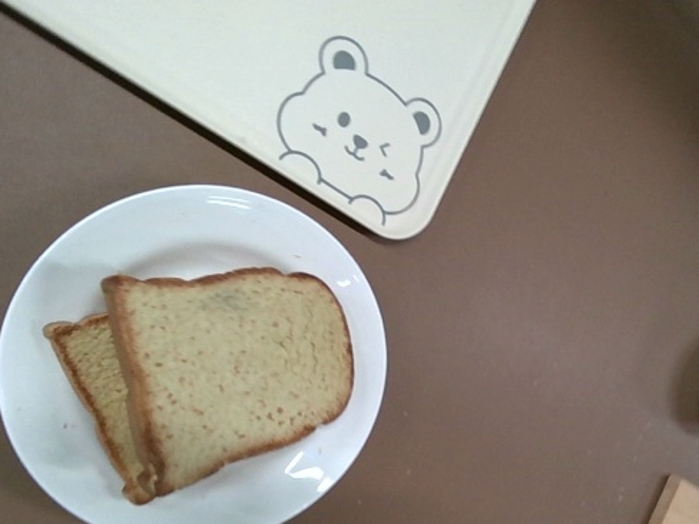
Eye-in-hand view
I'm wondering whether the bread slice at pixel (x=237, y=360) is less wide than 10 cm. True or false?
False
